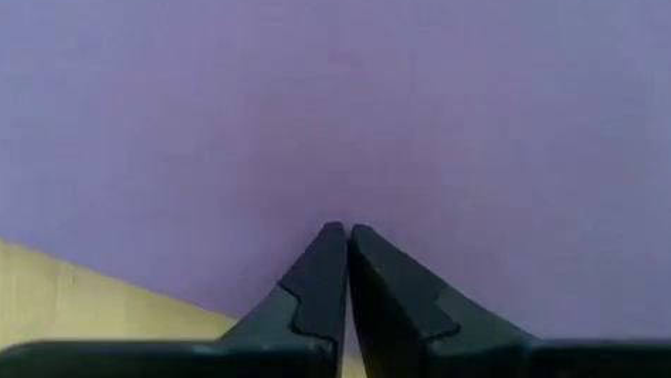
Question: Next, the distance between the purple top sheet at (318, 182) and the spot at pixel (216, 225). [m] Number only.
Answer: 0.025

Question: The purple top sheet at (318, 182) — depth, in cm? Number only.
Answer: 10.5

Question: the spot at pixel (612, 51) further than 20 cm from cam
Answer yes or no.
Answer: No.

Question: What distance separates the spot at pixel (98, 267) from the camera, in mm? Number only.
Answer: 99

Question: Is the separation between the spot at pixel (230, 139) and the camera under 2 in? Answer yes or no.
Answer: No.

